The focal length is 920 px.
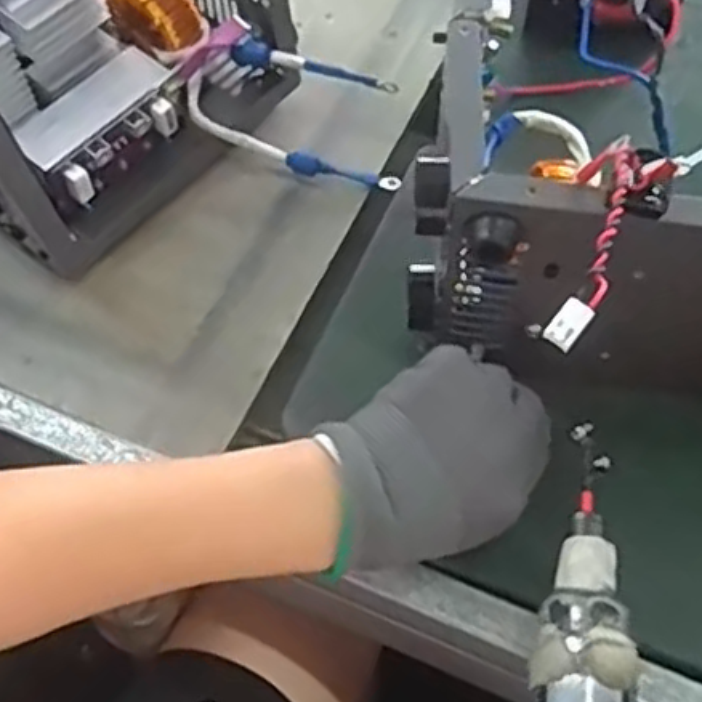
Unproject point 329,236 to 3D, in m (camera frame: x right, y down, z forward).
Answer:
(-0.013, -0.071, 0.570)

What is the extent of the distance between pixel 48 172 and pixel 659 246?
329mm

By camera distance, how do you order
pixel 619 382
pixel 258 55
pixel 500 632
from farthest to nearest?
pixel 258 55 > pixel 619 382 > pixel 500 632

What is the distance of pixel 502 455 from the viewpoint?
41.4 cm

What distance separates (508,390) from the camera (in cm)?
44.8

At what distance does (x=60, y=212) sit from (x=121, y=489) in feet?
0.727

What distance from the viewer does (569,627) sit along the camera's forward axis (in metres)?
0.369

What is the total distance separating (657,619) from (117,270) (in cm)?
35.8

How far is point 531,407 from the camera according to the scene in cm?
44.7

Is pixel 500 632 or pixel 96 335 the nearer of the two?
pixel 500 632

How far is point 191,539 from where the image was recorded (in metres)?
0.393

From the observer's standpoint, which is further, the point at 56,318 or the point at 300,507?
the point at 56,318

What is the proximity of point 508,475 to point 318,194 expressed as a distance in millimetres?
250

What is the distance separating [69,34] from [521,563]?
0.395 metres

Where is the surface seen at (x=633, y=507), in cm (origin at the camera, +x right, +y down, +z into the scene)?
(14.7, 8.1, 47.7)

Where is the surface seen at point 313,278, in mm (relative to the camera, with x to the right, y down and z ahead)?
(-23, -44, 553)

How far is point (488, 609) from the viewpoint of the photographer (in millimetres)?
461

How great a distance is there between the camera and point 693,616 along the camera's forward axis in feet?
1.473

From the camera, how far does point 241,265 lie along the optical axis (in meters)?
0.561

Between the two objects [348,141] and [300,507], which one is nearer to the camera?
[300,507]

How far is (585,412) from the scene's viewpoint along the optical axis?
19.50 inches

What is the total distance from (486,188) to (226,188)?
0.799ft

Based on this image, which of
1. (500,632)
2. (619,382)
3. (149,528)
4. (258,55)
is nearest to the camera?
(149,528)
